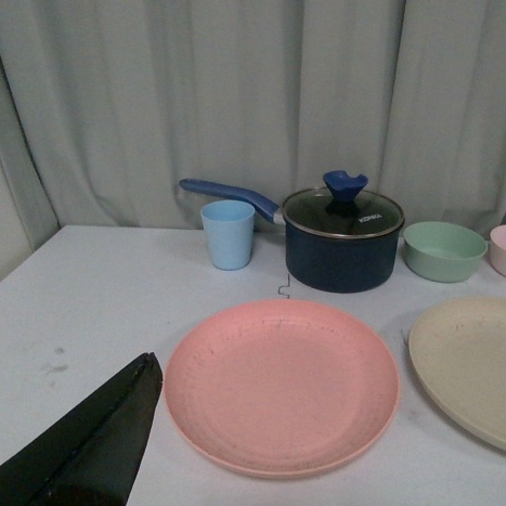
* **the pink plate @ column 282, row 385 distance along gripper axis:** 24 cm
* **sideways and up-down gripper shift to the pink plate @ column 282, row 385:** left by 1 cm / down by 25 cm
